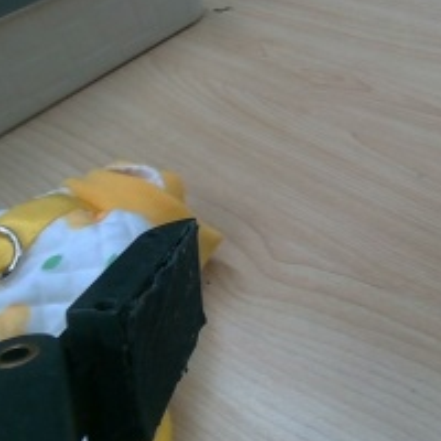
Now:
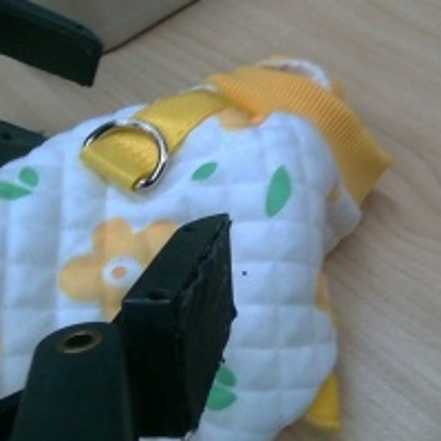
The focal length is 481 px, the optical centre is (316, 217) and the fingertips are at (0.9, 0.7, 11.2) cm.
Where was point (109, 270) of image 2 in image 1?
out of view
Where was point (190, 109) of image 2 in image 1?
[43, 211]
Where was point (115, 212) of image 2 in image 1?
out of view
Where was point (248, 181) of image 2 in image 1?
[87, 268]
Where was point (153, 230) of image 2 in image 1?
[9, 312]
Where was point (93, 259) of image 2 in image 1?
out of view
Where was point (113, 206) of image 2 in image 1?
out of view
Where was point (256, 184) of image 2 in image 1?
[95, 269]
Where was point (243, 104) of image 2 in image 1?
[91, 203]
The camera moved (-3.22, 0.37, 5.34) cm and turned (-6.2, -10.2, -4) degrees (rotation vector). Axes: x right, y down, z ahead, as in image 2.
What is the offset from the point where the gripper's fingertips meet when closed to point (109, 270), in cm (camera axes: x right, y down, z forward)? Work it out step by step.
In image 1: out of view, so can't triangulate
Depth by eye: about 12.4 cm
Right of the camera = (x - centre x) * depth / focal length = (109 - 316) * 12.4 / 481 = -5.3 cm
Down from the camera = (y - centre y) * depth / focal length = (270 - 217) * 12.4 / 481 = 1.4 cm
Offset = (right, down, depth) - fingertips = (-5.3, 1.4, 12.4) - (0.9, 0.7, 11.2) = (-6.2, 0.7, 1.2) cm
Would the fingertips close on that exact spot? no
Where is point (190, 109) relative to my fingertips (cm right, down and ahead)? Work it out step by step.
In image 1: (43, 211)
Lens distortion: small
Without the rotation = (43, 211) rotated by (6.2, 10.2, 4) degrees = (148, 146)
Disparity in x = 148 - 190 = -42 px
Pixels from centre = 148 - 316 = -168 px
Depth = (focal length * move right - pixels from centre * move ahead) / disparity = (481 * (-3.22) - (-168) * 5.34) / (-42) = (-1548.82 - (-897.12)) / (-42) = -651.7 / (-42) = 15.5 cm
Right of the camera = (x - centre x) * depth / focal length = (190 - 316) * 15.5 / 481 = -4.1 cm
Down from the camera = (y - centre y) * depth / focal length = (109 - 217) * 15.5 / 481 = -3.5 cm
Offset = (right, down, depth) - fingertips = (-4.1, -3.5, 15.5) - (0.9, 0.7, 11.2) = (-5.0, -4.2, 4.3) cm
Would the fingertips close on that exact spot? no
